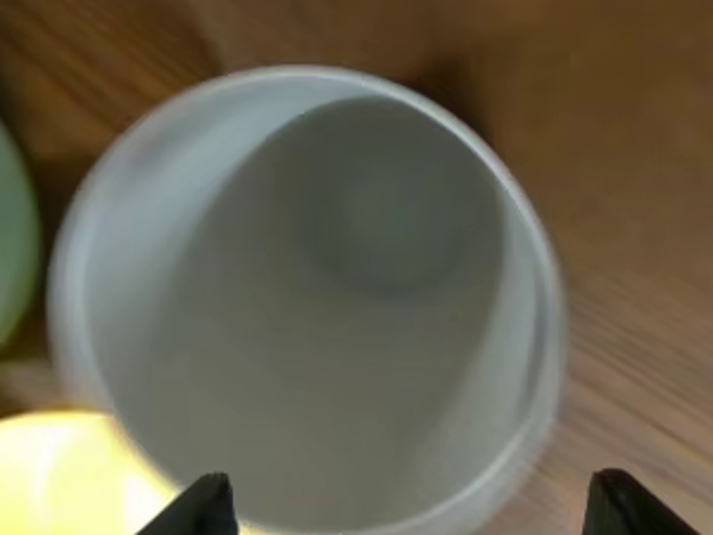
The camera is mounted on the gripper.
how far away is point [400, 436] from the camera in this shot
A. 14.4 centimetres B. 2.0 centimetres C. 7.4 centimetres D. 3.8 centimetres
A. 14.4 centimetres
How far off is point [483, 241] from whoever took this picture?
A. 19.2 centimetres B. 29.0 centimetres
A. 19.2 centimetres
Determine whether point [196, 455] is positioned farther from the camera than point [576, 500].
A. Yes B. No
B. No
How far away does point [459, 63] sit from the point where this was shot?
A. 18.2 centimetres B. 76.2 centimetres C. 37.2 centimetres D. 8.9 centimetres
A. 18.2 centimetres
For the log: distance between point [711, 219] and point [576, 500]?
A. 8.4 centimetres B. 13.4 centimetres
A. 8.4 centimetres
Please tell me the depth of point [711, 219] as seen from the camera.
A. 29.0 centimetres B. 46.8 centimetres C. 18.0 centimetres
C. 18.0 centimetres
What's the as-the-crow-flies distance from point [483, 241] to point [74, 39]?
A. 11.6 centimetres B. 17.4 centimetres
A. 11.6 centimetres
